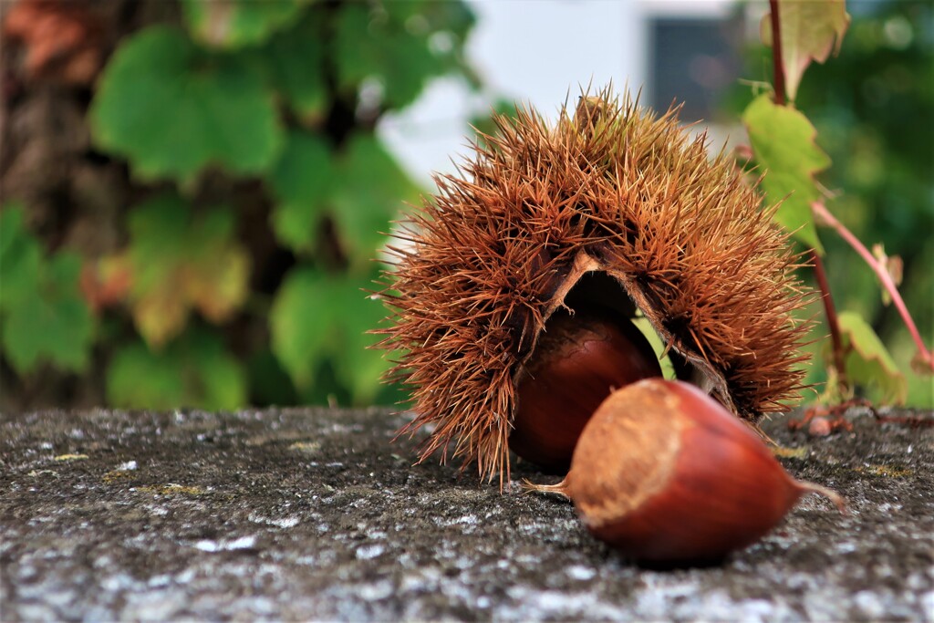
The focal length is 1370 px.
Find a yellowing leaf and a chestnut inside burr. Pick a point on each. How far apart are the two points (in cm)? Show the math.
Yellowing leaf: at (787, 162), depth ≈ 24.5 cm
Chestnut inside burr: at (576, 371), depth ≈ 21.2 cm
Difference across the image ≈ 5.4 cm
Depth difference = 24.5 - 21.2 = 3.3 cm
Total distance = √(difference across the image² + depth difference²) = √(5.4² + 3.3²) = 6.3 cm
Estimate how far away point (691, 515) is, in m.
0.177
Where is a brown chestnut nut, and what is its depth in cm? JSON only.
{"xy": [676, 476], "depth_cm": 17.7}
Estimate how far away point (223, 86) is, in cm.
40.1
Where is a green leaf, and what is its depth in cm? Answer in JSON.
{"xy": [183, 109], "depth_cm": 39.7}
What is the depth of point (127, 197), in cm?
44.6
